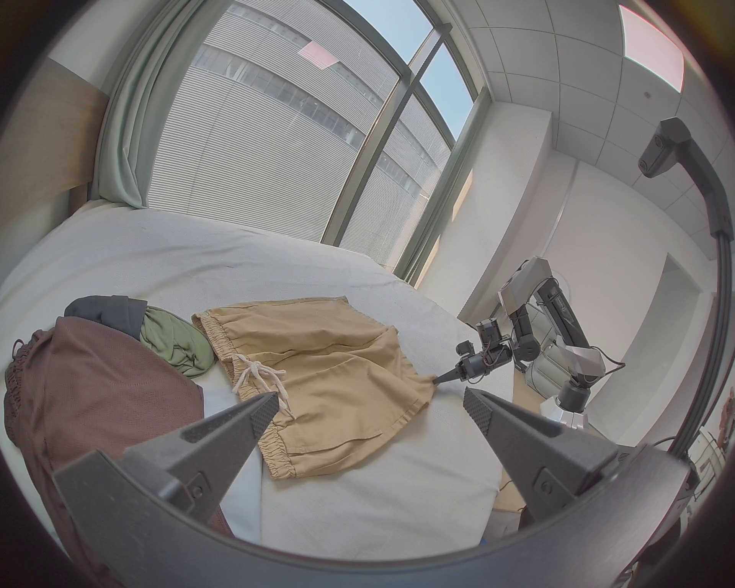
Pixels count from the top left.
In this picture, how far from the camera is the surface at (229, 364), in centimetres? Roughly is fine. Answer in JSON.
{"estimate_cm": 26}
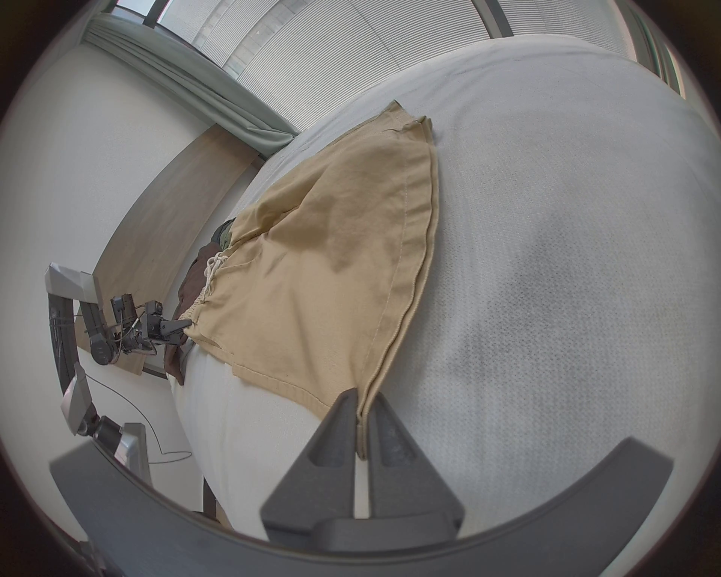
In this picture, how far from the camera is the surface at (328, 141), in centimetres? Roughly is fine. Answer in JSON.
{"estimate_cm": 41}
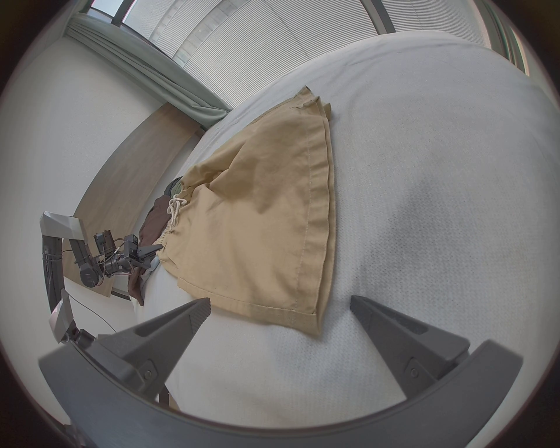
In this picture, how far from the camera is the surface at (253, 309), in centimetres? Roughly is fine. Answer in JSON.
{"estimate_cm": 12}
